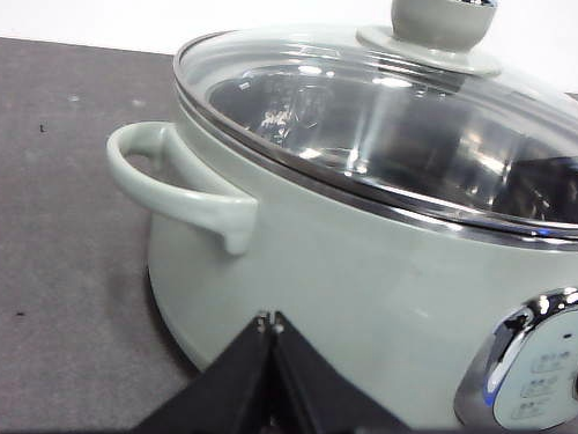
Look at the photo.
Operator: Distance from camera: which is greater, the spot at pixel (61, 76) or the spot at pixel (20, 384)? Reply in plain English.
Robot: That's the spot at pixel (61, 76).
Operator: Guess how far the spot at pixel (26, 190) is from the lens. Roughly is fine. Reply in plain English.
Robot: I'd estimate 384 mm.
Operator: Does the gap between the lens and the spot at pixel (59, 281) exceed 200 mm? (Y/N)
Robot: Y.
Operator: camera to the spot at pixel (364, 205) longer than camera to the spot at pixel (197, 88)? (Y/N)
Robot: N.
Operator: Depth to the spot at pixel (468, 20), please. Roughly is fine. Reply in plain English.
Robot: It's 235 mm away.
